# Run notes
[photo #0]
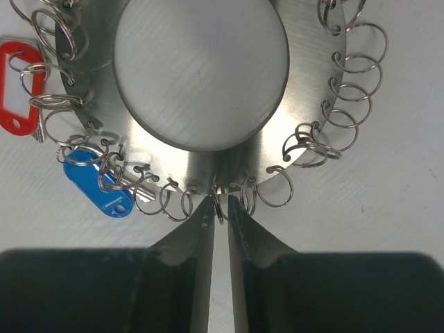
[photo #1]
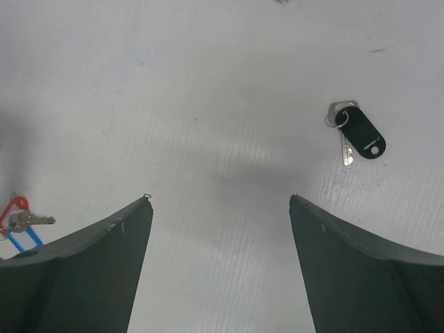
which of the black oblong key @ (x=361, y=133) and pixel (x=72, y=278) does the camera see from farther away black oblong key @ (x=361, y=133)
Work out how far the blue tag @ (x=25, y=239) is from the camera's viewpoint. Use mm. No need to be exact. 299
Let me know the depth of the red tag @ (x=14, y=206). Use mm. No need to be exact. 299
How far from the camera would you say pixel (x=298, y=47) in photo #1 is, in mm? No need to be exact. 229
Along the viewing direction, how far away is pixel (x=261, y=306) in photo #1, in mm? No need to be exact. 244
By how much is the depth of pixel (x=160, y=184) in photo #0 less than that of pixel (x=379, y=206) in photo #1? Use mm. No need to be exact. 61
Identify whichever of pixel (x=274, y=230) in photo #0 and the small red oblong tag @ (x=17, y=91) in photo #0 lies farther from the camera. pixel (x=274, y=230) in photo #0
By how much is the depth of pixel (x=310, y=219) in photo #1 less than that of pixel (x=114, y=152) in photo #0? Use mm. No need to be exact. 36
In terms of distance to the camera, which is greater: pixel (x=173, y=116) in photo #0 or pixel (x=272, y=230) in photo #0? pixel (x=272, y=230) in photo #0
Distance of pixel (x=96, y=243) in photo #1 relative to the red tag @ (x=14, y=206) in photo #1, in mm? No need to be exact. 290
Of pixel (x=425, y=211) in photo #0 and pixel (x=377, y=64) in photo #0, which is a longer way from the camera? pixel (x=425, y=211) in photo #0
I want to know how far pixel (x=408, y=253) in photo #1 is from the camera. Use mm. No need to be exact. 74
